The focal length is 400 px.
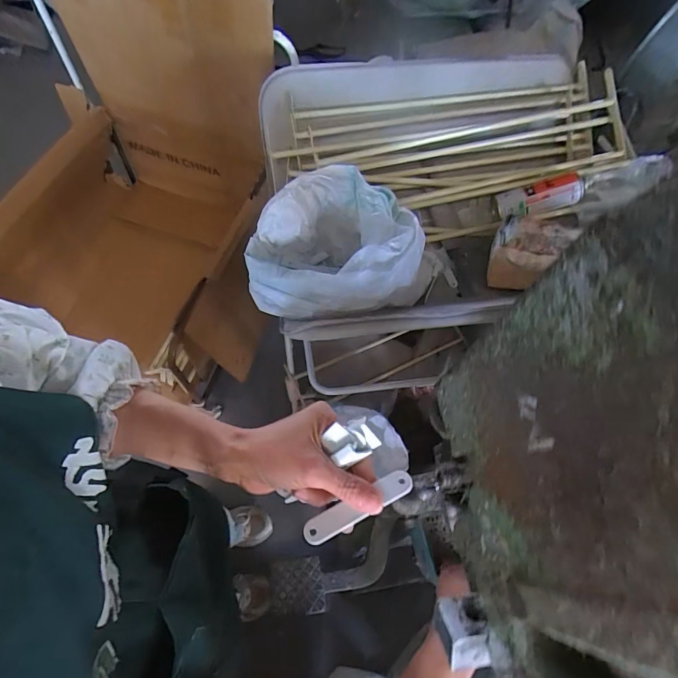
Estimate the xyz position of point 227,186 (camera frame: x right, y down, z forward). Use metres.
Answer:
(-0.425, -0.576, 1.498)

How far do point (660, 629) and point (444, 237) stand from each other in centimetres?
82.6

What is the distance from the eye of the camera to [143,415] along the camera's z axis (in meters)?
0.327

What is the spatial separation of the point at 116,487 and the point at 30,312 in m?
0.197

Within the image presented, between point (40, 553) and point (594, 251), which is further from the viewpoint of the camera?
point (40, 553)

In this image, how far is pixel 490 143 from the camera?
90.4 cm

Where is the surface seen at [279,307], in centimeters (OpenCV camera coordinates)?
(-10.5, -5.4, 68.9)

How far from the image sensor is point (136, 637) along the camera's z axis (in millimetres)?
350

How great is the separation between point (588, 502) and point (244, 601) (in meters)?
1.220

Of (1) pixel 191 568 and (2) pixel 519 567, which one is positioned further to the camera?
(1) pixel 191 568

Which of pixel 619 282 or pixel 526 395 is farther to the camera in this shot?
pixel 526 395

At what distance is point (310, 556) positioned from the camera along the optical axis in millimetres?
1124

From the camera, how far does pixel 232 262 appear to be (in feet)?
3.249

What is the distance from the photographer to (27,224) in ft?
5.017

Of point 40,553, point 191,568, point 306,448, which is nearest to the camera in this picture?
point 40,553

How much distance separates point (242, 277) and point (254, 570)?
0.829 metres

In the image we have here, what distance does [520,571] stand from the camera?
141 millimetres

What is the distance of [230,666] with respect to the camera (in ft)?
4.001

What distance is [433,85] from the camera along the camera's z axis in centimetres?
92.4

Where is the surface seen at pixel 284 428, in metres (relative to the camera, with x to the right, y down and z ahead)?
(-0.044, 0.070, 0.312)

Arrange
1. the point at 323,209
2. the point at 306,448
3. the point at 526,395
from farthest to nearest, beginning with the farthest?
1. the point at 323,209
2. the point at 306,448
3. the point at 526,395

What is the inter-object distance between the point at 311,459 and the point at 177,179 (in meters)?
1.554

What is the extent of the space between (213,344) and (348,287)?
1.890 feet
